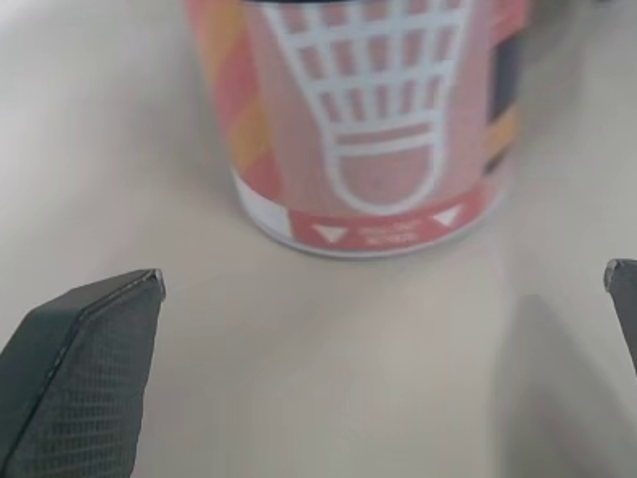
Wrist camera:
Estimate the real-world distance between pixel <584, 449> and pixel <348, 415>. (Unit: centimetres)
3.9

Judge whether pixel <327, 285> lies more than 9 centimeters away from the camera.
Yes.

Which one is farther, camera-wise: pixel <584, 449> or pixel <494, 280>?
pixel <494, 280>

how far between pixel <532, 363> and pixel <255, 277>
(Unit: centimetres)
5.7

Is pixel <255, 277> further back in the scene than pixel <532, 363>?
Yes.

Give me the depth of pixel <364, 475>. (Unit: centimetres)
10.1

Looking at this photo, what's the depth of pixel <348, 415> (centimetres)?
10.9

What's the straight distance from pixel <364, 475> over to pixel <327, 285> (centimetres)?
4.1

